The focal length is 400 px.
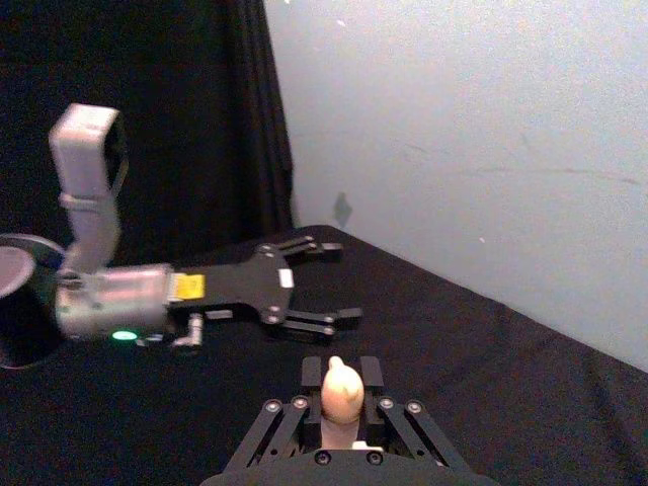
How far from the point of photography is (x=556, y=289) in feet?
1.431

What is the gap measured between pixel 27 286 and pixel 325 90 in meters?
0.587

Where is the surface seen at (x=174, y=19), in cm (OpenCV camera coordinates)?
(-29.8, -45.4, 80.2)

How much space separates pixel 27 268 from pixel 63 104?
1.970 ft

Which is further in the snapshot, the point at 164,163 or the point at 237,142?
the point at 237,142

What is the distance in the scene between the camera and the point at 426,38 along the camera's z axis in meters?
0.499

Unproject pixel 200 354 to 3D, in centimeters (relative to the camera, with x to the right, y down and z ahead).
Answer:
(-13.9, 12.8, 45.7)

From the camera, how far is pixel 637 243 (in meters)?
0.356

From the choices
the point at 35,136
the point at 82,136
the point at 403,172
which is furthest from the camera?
the point at 35,136

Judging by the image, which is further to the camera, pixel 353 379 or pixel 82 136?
pixel 82 136

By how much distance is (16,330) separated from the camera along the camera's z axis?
0.284 meters

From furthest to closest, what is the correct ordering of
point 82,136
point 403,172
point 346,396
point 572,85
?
1. point 403,172
2. point 572,85
3. point 82,136
4. point 346,396

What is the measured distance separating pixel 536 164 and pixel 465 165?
9.6 centimetres

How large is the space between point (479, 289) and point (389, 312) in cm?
13.1

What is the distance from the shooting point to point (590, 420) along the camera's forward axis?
0.325 m

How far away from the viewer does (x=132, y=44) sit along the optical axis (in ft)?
2.543

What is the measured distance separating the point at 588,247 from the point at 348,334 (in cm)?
26.9

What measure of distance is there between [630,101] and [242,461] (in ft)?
1.320

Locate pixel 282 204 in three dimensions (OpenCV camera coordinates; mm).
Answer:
(-93, -95, 968)

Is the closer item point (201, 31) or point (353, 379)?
point (353, 379)

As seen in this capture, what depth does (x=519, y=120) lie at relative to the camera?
42.1cm

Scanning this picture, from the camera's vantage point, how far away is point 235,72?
88.1 centimetres

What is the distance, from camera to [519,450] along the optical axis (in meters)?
0.306
